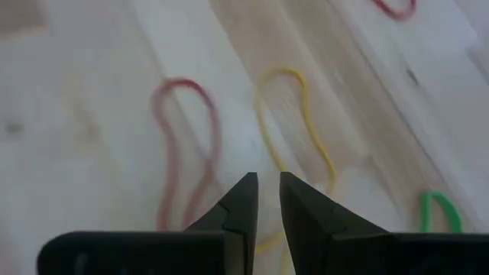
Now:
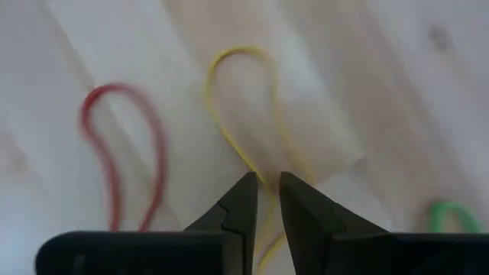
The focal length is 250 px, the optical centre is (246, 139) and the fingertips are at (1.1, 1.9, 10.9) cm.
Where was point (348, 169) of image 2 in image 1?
[359, 163]
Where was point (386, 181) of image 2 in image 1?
[388, 174]
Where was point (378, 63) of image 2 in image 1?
[375, 88]
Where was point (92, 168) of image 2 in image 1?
[155, 143]
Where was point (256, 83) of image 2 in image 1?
[294, 95]
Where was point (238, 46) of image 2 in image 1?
[281, 66]
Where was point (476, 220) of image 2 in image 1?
[456, 208]
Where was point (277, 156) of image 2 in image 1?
[308, 146]
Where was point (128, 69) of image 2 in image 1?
[195, 69]
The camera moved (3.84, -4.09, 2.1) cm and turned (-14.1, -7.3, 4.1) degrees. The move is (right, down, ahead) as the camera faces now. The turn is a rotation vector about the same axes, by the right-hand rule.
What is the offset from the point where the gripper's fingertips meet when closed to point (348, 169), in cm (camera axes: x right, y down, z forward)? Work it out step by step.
Match in image 1: (359, 163)
Lens distortion: small
Without the rotation = (359, 163) rotated by (14.1, 7.3, -4.1) degrees = (401, 90)
Disparity in y = 90 - 169 = -79 px
Pixels from centre = 90 - 139 = -49 px
Depth = (focal length * move down - pixels from centre * move ahead) / disparity = (250 * (-4.09) - (-49) * 2.1) / (-79) = (-1022.5 - (-102.9)) / (-79) = -919.6 / (-79) = 11.6 cm
Right of the camera = (x - centre x) * depth / focal length = (348 - 246) * 11.6 / 250 = 4.7 cm
Down from the camera = (y - centre y) * depth / focal length = (169 - 139) * 11.6 / 250 = 1.4 cm
From the fingertips = (right, down, depth) - fingertips = (4.7, 1.4, 11.6) - (1.1, 1.9, 10.9) = (3.6, -0.5, 0.7) cm
Between the fingers? maybe
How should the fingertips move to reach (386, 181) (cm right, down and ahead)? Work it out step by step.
Match in image 1: (388, 174)
Lens distortion: small
Without the rotation = (388, 174) rotated by (14.1, 7.3, -4.1) degrees = (434, 100)
Disparity in y = 100 - 181 = -81 px
Pixels from centre = 100 - 139 = -39 px
Depth = (focal length * move down - pixels from centre * move ahead) / disparity = (250 * (-4.09) - (-39) * 2.1) / (-81) = (-1022.5 - (-81.9)) / (-81) = -940.6 / (-81) = 11.6 cm
Right of the camera = (x - centre x) * depth / focal length = (386 - 246) * 11.6 / 250 = 6.5 cm
Down from the camera = (y - centre y) * depth / focal length = (181 - 139) * 11.6 / 250 = 1.9 cm
From the fingertips = (right, down, depth) - fingertips = (6.5, 1.9, 11.6) - (1.1, 1.9, 10.9) = (5.4, 0.0, 0.7) cm
Between the fingers? no
